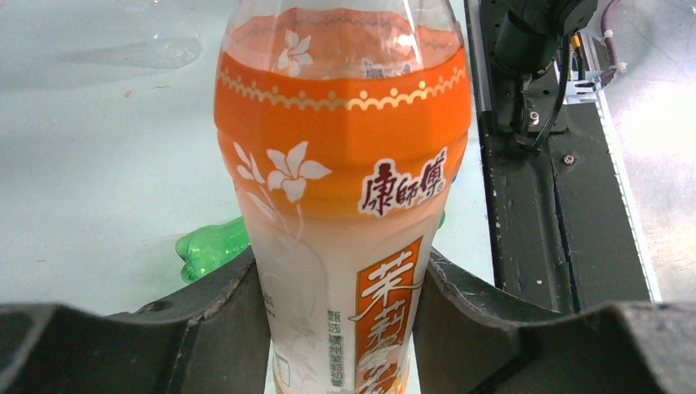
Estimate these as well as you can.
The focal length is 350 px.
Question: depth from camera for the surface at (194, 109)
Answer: 43.3 centimeters

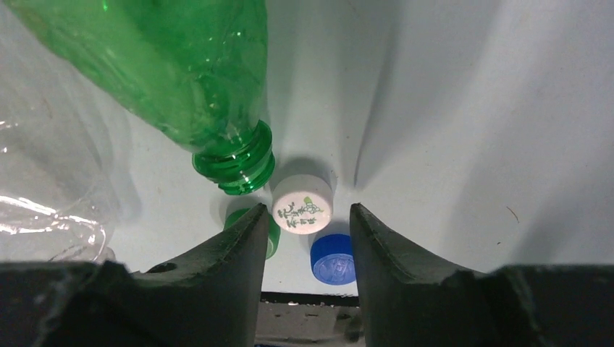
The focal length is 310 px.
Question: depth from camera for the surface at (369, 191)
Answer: 15.6 centimeters

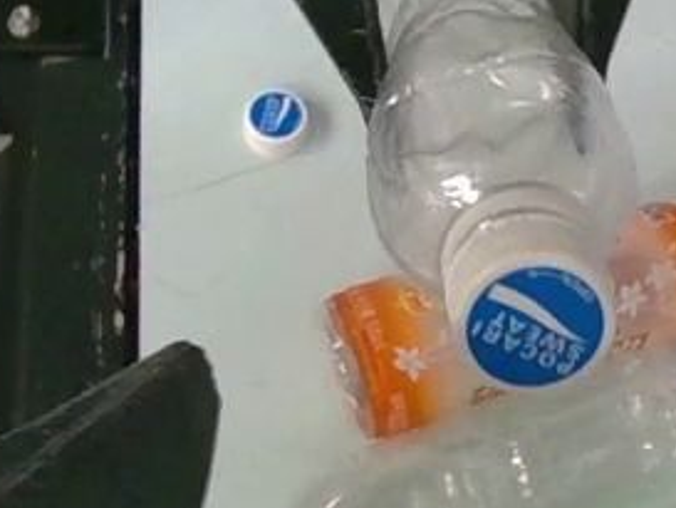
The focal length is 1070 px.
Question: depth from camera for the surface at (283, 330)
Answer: 49.3 centimeters

